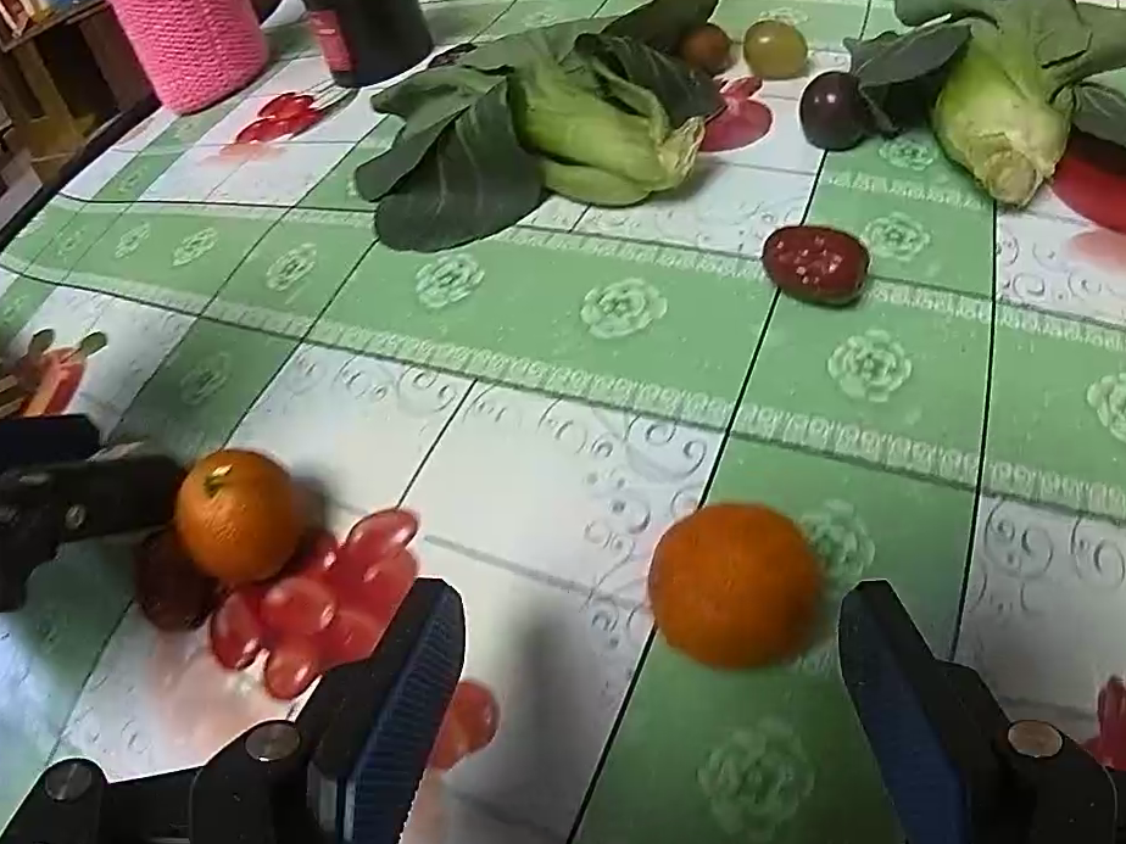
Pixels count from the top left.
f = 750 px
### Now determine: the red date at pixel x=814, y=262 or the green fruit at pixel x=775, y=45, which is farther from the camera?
The green fruit is farther.

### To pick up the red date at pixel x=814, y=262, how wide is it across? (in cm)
2.8 cm, roughly.

